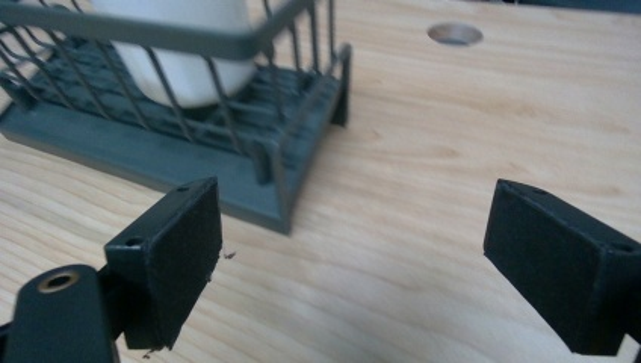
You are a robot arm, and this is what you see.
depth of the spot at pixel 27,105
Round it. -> About 22 centimeters
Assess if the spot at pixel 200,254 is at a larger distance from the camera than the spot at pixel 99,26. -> No
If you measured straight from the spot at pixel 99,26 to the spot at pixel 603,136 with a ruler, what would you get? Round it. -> About 28 centimeters
